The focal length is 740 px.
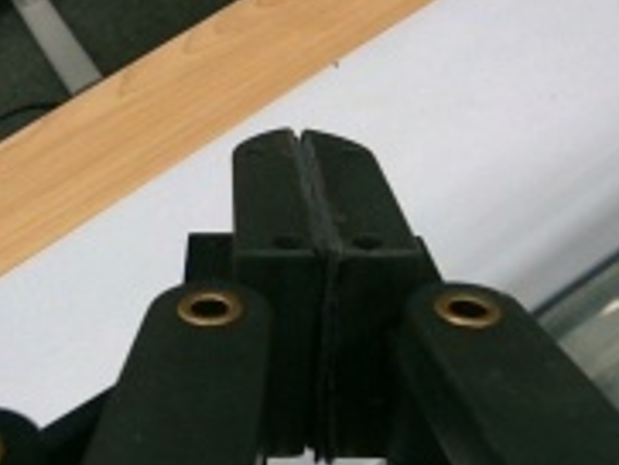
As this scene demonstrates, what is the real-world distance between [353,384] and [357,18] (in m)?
0.314

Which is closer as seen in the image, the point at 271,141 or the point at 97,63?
the point at 271,141

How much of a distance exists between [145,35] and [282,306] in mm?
1460

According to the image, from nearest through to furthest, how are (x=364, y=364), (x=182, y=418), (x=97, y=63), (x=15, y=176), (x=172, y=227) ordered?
(x=182, y=418)
(x=364, y=364)
(x=172, y=227)
(x=15, y=176)
(x=97, y=63)

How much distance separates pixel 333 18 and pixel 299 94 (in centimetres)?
7.8

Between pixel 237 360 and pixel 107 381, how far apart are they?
20.1 centimetres

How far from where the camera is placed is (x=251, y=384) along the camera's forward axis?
68 millimetres

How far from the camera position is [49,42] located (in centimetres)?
146.3

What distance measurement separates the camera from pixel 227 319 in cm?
7.8

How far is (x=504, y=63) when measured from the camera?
1.036 feet

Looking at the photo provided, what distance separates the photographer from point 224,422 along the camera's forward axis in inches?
2.47

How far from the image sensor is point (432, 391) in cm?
7.4

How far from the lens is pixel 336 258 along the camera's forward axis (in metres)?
0.088

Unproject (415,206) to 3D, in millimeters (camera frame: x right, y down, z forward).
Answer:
(39, -10, 280)

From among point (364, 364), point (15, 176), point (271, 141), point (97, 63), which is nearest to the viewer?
point (364, 364)

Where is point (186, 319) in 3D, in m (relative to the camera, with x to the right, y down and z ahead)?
(-0.013, 0.009, 0.078)

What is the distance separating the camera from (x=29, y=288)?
286mm

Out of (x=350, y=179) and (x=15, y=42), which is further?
(x=15, y=42)

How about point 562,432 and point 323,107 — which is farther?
point 323,107

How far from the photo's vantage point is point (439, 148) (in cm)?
29.4

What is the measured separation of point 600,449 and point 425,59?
0.279 m

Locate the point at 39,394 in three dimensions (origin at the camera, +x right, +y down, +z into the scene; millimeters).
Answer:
(-97, 58, 258)
